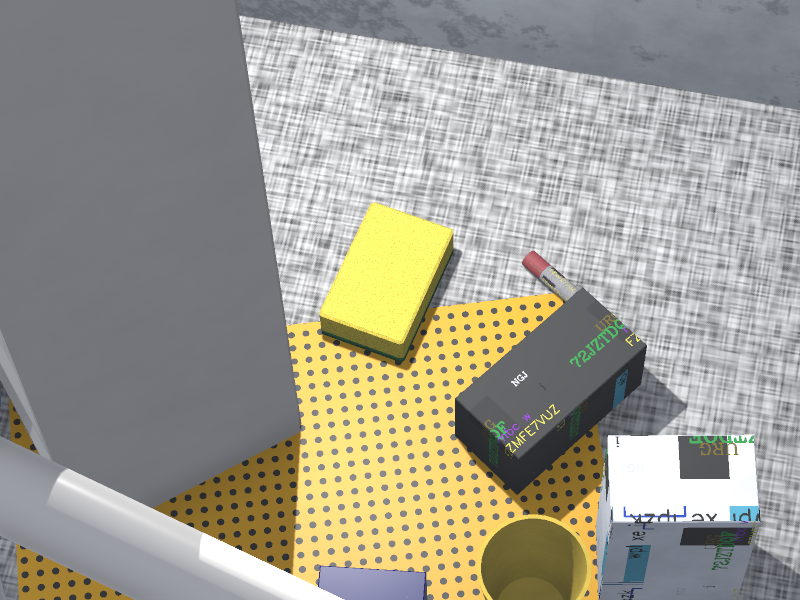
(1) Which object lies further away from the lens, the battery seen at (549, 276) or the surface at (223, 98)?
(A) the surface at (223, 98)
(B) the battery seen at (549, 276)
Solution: (B)
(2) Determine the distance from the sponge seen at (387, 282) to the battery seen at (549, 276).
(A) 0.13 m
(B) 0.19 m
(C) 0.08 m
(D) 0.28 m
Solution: (A)
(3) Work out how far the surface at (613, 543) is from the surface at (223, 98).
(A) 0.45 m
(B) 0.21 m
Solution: (A)
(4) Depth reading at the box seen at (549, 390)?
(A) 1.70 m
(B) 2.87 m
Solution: (A)
